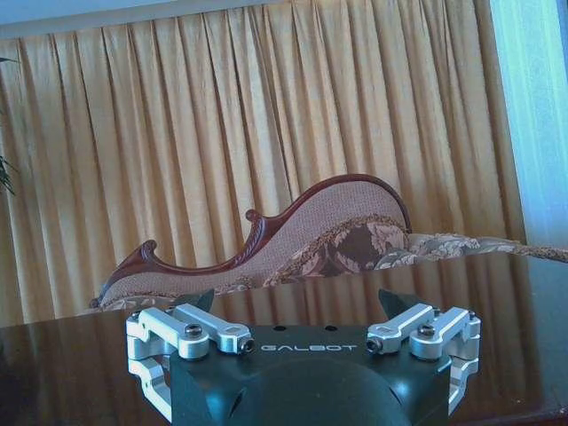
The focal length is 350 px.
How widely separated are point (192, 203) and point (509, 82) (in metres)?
2.00

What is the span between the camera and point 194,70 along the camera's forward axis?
231.5cm

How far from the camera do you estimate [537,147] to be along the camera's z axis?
69.87 inches

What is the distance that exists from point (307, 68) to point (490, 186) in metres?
1.48

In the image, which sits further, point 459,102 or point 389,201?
point 459,102

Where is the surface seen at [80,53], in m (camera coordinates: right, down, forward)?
(-1.323, -1.068, 2.279)

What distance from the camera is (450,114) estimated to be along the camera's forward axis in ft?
7.75

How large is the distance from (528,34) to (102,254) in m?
2.76

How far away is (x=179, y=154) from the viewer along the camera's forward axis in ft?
7.53

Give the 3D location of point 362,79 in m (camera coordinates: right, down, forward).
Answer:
(0.562, -0.927, 2.366)

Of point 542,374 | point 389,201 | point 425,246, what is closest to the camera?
point 542,374

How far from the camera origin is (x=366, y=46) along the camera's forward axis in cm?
235.5

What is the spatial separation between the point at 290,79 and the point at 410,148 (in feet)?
3.07

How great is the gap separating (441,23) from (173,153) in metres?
2.03

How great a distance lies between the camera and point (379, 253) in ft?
4.90

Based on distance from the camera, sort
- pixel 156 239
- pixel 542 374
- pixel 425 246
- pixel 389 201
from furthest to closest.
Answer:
pixel 156 239
pixel 389 201
pixel 425 246
pixel 542 374

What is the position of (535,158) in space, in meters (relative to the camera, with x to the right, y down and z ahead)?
(1.334, -0.295, 1.799)

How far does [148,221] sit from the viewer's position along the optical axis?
228.9 cm

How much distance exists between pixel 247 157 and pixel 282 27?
3.029 ft

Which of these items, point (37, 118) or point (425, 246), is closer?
point (425, 246)

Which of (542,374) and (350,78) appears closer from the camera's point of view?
(542,374)

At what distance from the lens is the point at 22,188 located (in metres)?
2.27

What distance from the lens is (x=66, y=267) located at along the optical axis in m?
2.29
